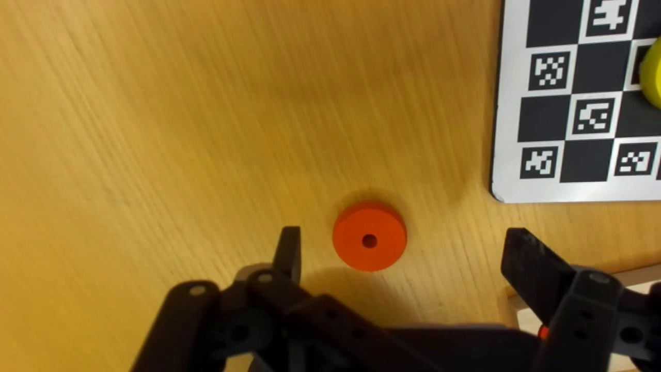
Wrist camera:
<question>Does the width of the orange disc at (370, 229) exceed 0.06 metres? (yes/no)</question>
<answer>No</answer>
